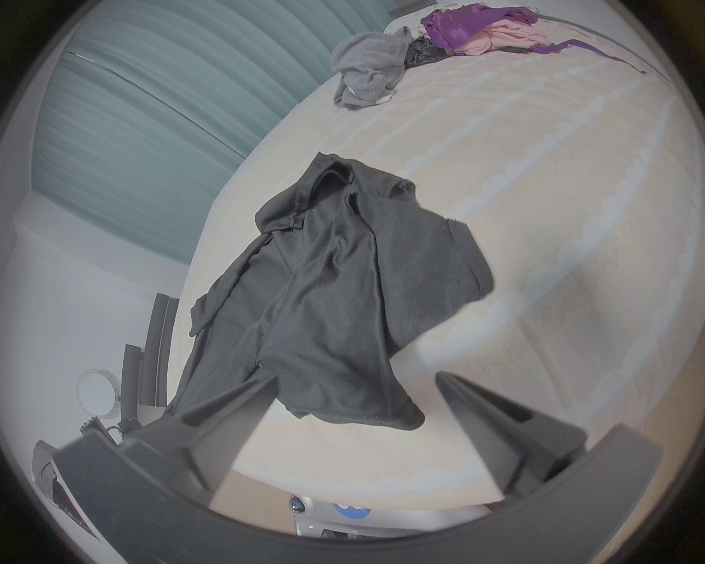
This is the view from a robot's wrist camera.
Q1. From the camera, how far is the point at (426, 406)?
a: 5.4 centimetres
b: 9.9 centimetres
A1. b: 9.9 centimetres

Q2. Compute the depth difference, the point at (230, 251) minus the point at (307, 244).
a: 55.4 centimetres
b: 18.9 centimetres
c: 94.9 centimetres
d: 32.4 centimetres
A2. b: 18.9 centimetres

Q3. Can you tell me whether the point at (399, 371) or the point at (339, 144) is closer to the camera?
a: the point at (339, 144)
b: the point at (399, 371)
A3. b: the point at (399, 371)

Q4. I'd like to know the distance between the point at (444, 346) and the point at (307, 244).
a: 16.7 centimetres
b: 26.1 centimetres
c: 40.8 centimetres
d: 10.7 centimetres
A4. a: 16.7 centimetres

